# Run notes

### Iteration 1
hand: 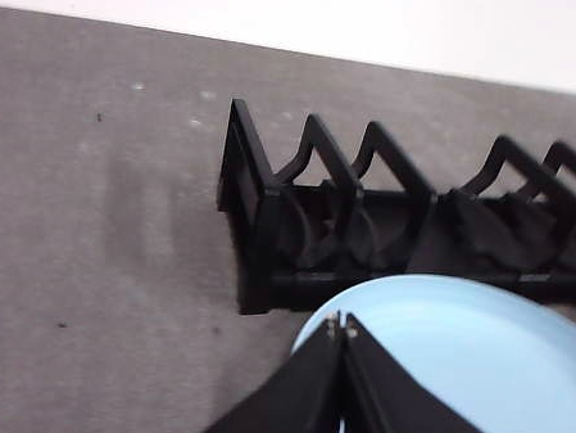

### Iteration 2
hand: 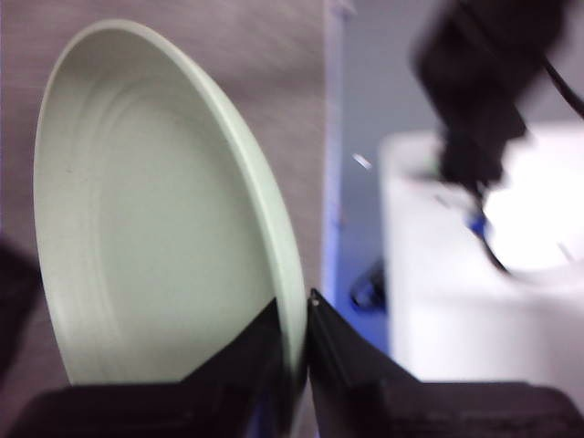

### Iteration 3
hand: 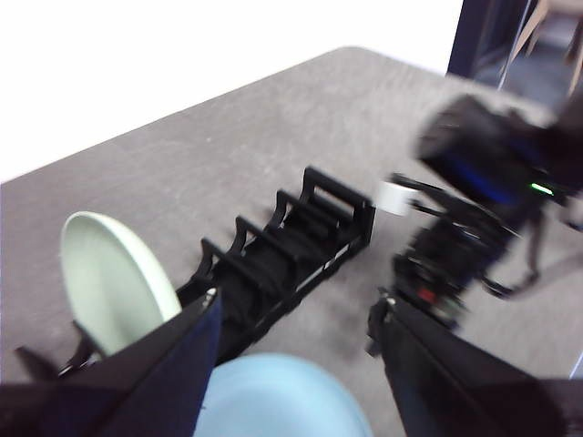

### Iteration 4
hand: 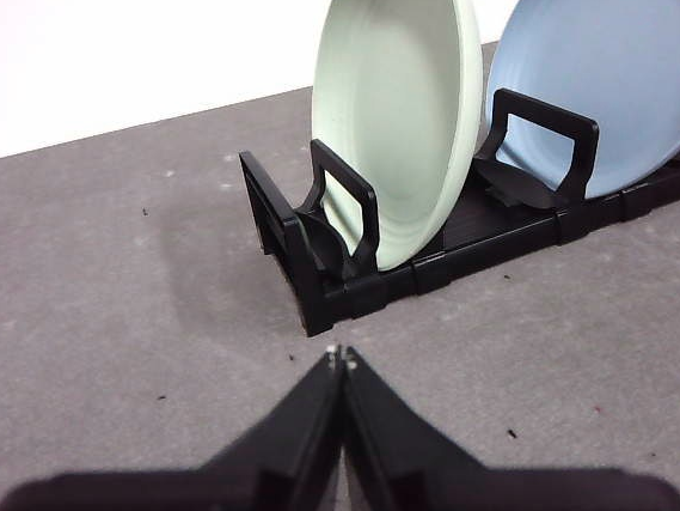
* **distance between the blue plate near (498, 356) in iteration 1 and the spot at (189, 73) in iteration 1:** 43.6 cm
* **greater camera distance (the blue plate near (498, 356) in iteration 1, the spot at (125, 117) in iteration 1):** the spot at (125, 117) in iteration 1
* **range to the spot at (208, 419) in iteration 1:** 26.3 cm
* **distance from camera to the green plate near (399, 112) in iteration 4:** 35.0 cm
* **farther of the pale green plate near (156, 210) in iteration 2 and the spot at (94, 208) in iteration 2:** the spot at (94, 208) in iteration 2
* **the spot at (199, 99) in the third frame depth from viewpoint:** 89.5 cm
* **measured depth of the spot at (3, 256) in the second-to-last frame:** 57.2 cm
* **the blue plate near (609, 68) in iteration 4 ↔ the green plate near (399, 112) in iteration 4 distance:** 16.3 cm
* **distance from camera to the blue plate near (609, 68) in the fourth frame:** 38.8 cm
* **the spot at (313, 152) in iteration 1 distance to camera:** 42.8 cm
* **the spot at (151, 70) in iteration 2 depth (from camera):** 15.4 cm
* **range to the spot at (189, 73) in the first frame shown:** 62.4 cm
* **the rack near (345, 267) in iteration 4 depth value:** 33.5 cm
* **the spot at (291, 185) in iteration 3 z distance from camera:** 68.5 cm
